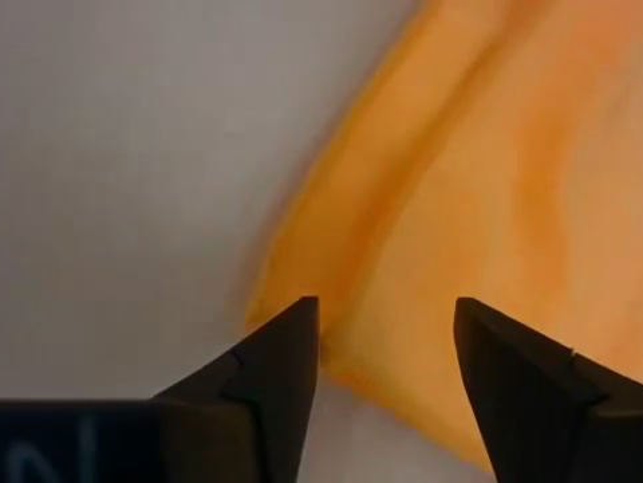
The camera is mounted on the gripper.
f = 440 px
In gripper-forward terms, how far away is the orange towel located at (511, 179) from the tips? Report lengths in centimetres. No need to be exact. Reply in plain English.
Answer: 6 cm along the approach axis.
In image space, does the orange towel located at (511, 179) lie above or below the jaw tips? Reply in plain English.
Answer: In the camera image, the orange towel located at (511, 179) is above the jaw tips.
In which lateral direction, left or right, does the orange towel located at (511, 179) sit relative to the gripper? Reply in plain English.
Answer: From what I can see, right.
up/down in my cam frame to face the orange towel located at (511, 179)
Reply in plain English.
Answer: Looks like up.
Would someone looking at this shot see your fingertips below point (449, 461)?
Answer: No.
